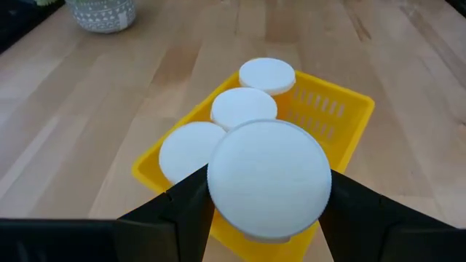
Prompt: Would a 62 mm slot accommodate the white cap @ (269, 177) widthwise? Return a boolean.
Response: true

Prompt: Need the closer of the white cap @ (269, 177) and the basket to the camera.
Response: the white cap

